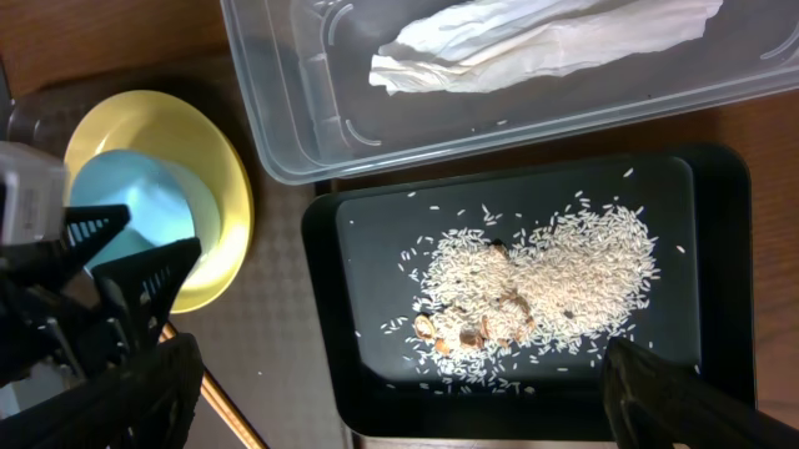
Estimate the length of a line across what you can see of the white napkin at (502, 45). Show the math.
Real size ≈ 17.9 cm
Edge pixels: (380, 47), (679, 43)
Apparent size = √((679 - 380)² + (47 - 43)²) = 299 px
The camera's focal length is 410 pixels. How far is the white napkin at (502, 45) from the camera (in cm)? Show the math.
Depth = focal length · real size / apparent size = 410 · 17.9 / 299 = 24.5 cm
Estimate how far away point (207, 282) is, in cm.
34.9
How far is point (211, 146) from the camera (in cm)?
32.8
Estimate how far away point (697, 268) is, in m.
0.267
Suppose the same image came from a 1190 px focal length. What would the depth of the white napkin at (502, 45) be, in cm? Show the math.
Depth = focal length · real size / apparent size = 1190 · 17.9 / 299 = 71.2 cm
